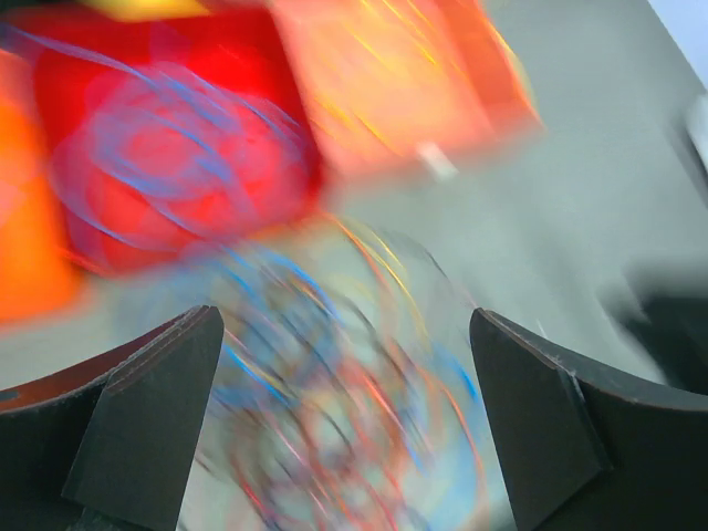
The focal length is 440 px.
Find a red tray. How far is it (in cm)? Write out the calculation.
Location: (151, 194)
Endpoints: (50, 149), (293, 77)
Span in pixels = √((293 − 50)² + (149 − 77)²) = 253 px
Actual span ≈ 20.0 cm
Depth = focal length × actual span ÷ span in pixels = 440 × 20.0 ÷ 253 = 34.8 cm
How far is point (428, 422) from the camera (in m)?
0.34
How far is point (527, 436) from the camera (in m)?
0.10
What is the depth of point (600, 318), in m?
0.40
